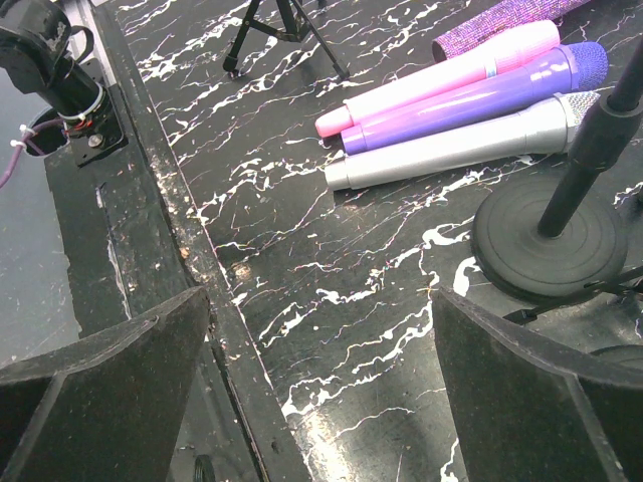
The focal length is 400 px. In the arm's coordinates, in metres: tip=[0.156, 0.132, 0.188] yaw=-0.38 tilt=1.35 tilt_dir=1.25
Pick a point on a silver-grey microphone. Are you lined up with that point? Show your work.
Silver-grey microphone: pixel (541, 130)
Where the gripper would land if lowered straight down: (373, 374)
Error right in the picture ≈ 0.151 m
Error up in the picture ≈ 0.179 m
Picture right, in the arm's axes = (cos(yaw), sin(yaw)) = (cos(-0.38), sin(-0.38)) = (0.929, -0.371)
Picture up, in the arm's axes = (-sin(yaw), cos(yaw)) = (0.371, 0.929)
Move = error right · picture right + error up · picture up = 0.151 · (0.929, -0.371) + 0.179 · (0.371, 0.929) = (0.207, 0.110) m
Goal = tip + move = (0.156, 0.132) + (0.207, 0.110) = (0.363, 0.242) m
Distance to move = √(0.207² + 0.110²) = 0.234 m
Lined up (within 0.02 m)? 0.234 ≥ 0.02, so no
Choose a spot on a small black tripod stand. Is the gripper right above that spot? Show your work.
Small black tripod stand: pixel (297, 24)
Where the gripper would land if lowered straight down: (373, 374)
Error right in the picture ≈ -0.064 m
Error up in the picture ≈ 0.400 m
Picture right, in the arm's axes = (cos(yaw), sin(yaw)) = (cos(-0.38), sin(-0.38)) = (0.929, -0.371)
Picture up, in the arm's axes = (-sin(yaw), cos(yaw)) = (0.371, 0.929)
Move = error right · picture right + error up · picture up = -0.064 · (0.929, -0.371) + 0.400 · (0.371, 0.929) = (0.089, 0.395) m
Goal = tip + move = (0.156, 0.132) + (0.089, 0.395) = (0.245, 0.527) m
Distance to move = √(0.089² + 0.395²) = 0.405 m
Lined up (within 0.02 m)? 0.405 ≥ 0.02, so no
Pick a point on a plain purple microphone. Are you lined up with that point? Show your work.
Plain purple microphone: pixel (575, 67)
Where the gripper would land if lowered straight down: (373, 374)
Error right in the picture ≈ 0.189 m
Error up in the picture ≈ 0.231 m
Picture right, in the arm's axes = (cos(yaw), sin(yaw)) = (cos(-0.38), sin(-0.38)) = (0.929, -0.371)
Picture up, in the arm's axes = (-sin(yaw), cos(yaw)) = (0.371, 0.929)
Move = error right · picture right + error up · picture up = 0.189 · (0.929, -0.371) + 0.231 · (0.371, 0.929) = (0.261, 0.144) m
Goal = tip + move = (0.156, 0.132) + (0.261, 0.144) = (0.417, 0.276) m
Distance to move = √(0.261² + 0.144²) = 0.298 m
Lined up (within 0.02 m)? 0.298 ≥ 0.02, so no
